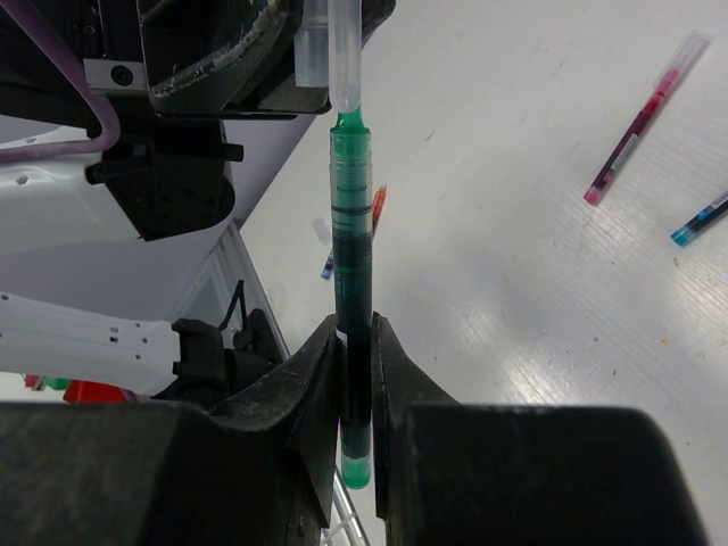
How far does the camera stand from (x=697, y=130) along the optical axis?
0.317 metres

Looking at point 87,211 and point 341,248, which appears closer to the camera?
point 341,248

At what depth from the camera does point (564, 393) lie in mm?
334

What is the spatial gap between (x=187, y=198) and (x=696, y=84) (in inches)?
14.33

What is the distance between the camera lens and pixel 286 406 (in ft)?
0.257

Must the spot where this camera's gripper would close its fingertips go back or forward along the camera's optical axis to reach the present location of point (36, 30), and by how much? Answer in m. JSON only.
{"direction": "forward", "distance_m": 0.024}

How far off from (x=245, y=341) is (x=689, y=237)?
20.19 inches

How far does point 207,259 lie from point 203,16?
693 mm

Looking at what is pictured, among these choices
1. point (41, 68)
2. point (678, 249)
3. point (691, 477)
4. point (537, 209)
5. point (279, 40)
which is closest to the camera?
point (279, 40)

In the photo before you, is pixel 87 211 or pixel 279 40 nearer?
pixel 279 40

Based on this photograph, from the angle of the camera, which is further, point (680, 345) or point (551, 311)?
point (551, 311)

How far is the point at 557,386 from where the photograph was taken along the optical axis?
1.112 ft

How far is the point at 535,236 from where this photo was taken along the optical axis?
15.01 inches

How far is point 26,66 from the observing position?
0.617 ft

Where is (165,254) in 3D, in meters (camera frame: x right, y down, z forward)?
(-0.343, -0.027, 0.737)

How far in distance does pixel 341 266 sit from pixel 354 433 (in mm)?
53

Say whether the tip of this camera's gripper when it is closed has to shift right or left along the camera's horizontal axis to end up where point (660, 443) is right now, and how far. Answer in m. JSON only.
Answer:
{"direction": "right", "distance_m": 0.027}

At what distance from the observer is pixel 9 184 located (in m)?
0.236

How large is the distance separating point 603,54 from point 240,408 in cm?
43.0

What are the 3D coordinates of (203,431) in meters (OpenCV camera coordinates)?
(-0.014, 0.014, 0.037)

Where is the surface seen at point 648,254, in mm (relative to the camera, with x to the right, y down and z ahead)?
(199, -12, 319)

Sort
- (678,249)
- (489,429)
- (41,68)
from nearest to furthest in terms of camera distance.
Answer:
(489,429)
(41,68)
(678,249)

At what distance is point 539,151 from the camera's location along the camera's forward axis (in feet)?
1.305

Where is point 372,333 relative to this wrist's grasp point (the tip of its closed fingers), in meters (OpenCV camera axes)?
(0.005, -0.001, -0.024)

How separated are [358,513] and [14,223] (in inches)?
14.74

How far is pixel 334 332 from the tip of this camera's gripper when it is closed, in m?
0.023

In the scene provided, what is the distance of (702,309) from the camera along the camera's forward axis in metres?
0.289
